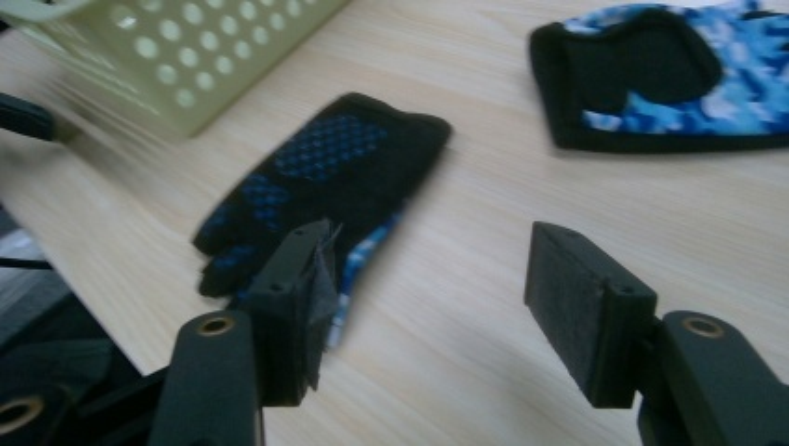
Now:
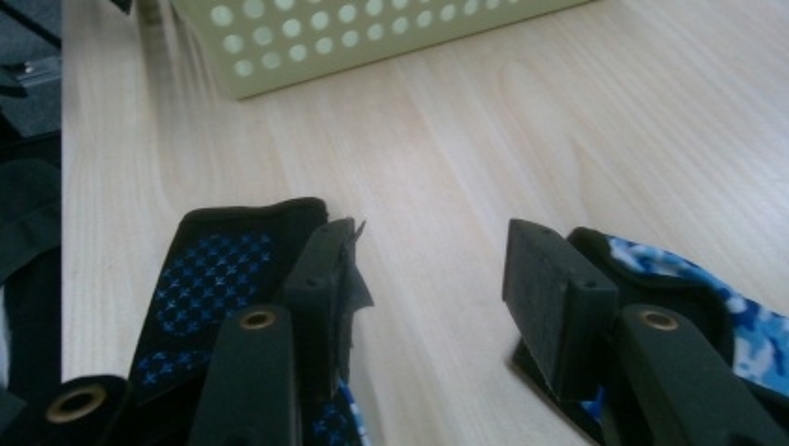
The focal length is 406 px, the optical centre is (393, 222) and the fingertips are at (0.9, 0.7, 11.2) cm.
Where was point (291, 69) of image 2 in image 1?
[225, 83]
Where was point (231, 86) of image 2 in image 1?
[180, 123]
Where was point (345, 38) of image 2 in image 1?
[256, 36]
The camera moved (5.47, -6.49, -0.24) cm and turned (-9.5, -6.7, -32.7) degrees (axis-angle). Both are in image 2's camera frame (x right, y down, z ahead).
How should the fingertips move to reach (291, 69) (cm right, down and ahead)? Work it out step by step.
Same point in image 1: (225, 83)
Lens distortion: small
With the camera's turn undone = (225, 83) rotated by (9.5, 6.7, 32.7) degrees = (389, -51)
Parallax in y = -51 - 69 = -120 px
Pixels from centre = -51 - 222 = -273 px
Depth = (focal length * move down - pixels from centre * move ahead) / parallax = (406 * (-6.49) - (-273) * (-0.24)) / (-120) = (-2634.94 - 65.52) / (-120) = -2700.46 / (-120) = 22.5 cm
Right of the camera = (x - centre x) * depth / focal length = (291 - 393) * 22.5 / 406 = -5.7 cm
Down from the camera = (y - centre y) * depth / focal length = (69 - 222) * 22.5 / 406 = -8.5 cm
Offset = (right, down, depth) - fingertips = (-5.7, -8.5, 22.5) - (0.9, 0.7, 11.2) = (-6.6, -9.2, 11.3) cm
Would closing now pinch that exact spot? no
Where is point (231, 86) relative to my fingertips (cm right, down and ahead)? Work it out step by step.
Same point in image 1: (180, 123)
Lens distortion: small
With the camera's turn undone = (180, 123) rotated by (9.5, 6.7, 32.7) degrees = (328, -35)
Parallax in y = -35 - 86 = -121 px
Pixels from centre = -35 - 222 = -257 px
Depth = (focal length * move down - pixels from centre * move ahead) / parallax = (406 * (-6.49) - (-257) * (-0.24)) / (-121) = (-2634.94 - 61.68) / (-121) = -2696.62 / (-121) = 22.3 cm
Right of the camera = (x - centre x) * depth / focal length = (231 - 393) * 22.3 / 406 = -8.9 cm
Down from the camera = (y - centre y) * depth / focal length = (86 - 222) * 22.3 / 406 = -7.5 cm
Offset = (right, down, depth) - fingertips = (-8.9, -7.5, 22.3) - (0.9, 0.7, 11.2) = (-9.8, -8.2, 11.1) cm
Would closing now pinch that exact spot? no
